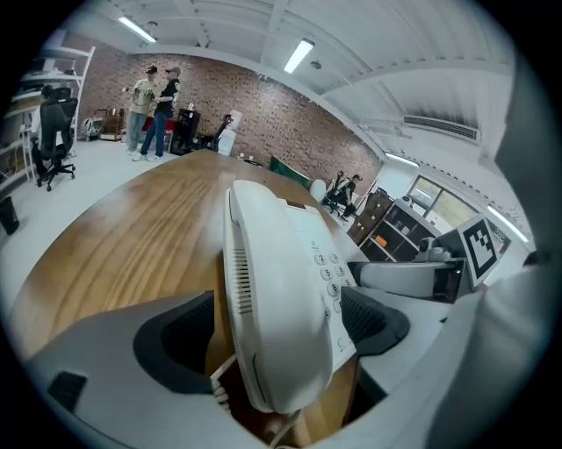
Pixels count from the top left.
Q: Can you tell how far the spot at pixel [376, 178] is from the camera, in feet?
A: about 13.0 feet
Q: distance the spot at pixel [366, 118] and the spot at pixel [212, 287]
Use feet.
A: about 13.7 feet
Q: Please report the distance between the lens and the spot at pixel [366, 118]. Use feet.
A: about 8.0 feet
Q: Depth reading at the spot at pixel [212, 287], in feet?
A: about 0.4 feet
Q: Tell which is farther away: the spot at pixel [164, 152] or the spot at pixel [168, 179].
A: the spot at pixel [164, 152]
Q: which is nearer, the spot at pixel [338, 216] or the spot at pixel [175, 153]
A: the spot at pixel [175, 153]
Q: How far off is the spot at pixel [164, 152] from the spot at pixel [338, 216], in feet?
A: about 14.5 feet
